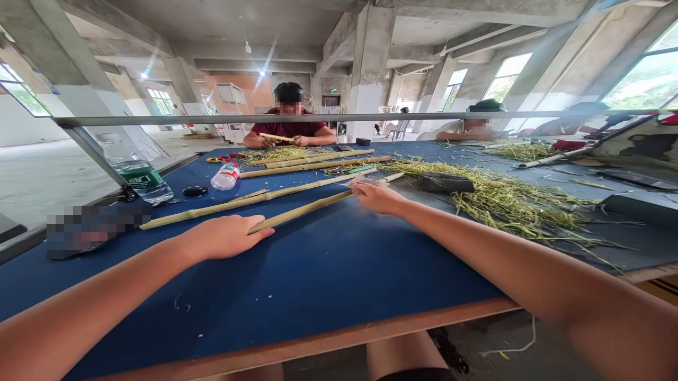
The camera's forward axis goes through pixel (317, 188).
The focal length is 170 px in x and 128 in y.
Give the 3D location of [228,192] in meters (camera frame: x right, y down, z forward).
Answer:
(-0.275, 0.015, 0.511)

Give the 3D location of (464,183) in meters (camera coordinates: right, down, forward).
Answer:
(0.427, -0.020, 0.485)

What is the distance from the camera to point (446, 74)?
539.8cm

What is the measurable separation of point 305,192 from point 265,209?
128 mm

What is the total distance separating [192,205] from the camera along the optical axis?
1.478 feet

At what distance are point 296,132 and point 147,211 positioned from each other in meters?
1.078

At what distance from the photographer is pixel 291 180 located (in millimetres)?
587

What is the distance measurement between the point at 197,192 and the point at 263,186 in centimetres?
19.1

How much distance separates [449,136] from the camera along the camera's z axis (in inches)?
52.13

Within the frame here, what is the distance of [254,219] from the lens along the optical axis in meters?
0.312

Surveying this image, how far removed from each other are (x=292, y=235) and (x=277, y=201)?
0.529 ft

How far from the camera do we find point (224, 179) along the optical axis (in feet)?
1.688

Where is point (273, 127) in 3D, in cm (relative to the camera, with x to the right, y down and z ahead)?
(-32.4, -59.2, 120.9)

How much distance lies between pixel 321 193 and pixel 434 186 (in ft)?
1.101

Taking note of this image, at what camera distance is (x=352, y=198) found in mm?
441

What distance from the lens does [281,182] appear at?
56.9 cm

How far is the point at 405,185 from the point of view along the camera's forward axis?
1.752 feet

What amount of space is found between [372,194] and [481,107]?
1784mm
